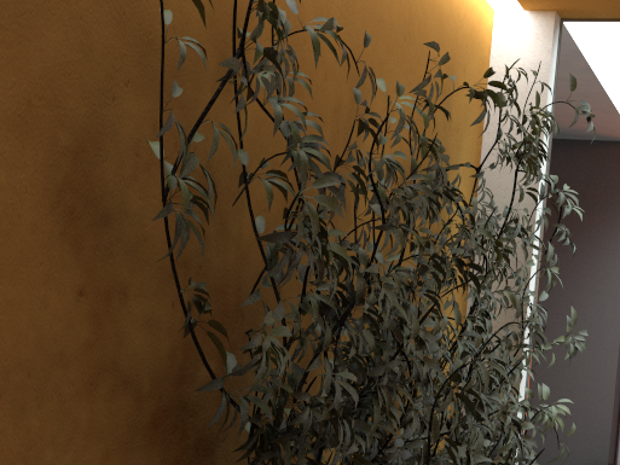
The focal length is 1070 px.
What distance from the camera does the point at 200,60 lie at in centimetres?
224

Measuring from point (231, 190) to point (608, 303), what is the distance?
5.33 metres

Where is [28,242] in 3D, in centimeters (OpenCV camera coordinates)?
(-45, 2, 177)

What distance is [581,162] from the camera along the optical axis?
7369mm

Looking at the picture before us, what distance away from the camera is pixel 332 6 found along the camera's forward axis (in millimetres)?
2862

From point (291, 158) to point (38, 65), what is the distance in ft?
2.54

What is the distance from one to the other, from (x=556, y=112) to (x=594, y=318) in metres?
1.58

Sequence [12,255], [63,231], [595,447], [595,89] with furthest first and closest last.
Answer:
[595,447]
[595,89]
[63,231]
[12,255]

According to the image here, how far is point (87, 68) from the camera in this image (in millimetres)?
1893

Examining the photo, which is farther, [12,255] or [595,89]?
[595,89]

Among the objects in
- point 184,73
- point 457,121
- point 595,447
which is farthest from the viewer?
point 595,447

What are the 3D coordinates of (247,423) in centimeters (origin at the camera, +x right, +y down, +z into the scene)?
(-12, 37, 209)

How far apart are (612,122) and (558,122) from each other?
35 centimetres

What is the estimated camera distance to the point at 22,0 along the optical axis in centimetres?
173

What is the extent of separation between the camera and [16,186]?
1.74 meters

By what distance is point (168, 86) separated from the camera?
2.14 m

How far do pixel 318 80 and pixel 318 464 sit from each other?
3.34ft

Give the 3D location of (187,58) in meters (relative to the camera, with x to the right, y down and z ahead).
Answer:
(-0.24, -0.34, 2.20)

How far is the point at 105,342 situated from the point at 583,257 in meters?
5.79

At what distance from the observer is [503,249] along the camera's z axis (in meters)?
3.43

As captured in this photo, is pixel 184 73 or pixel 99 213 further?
pixel 184 73

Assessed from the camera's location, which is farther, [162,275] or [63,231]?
[162,275]

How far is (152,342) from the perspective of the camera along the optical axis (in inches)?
84.0
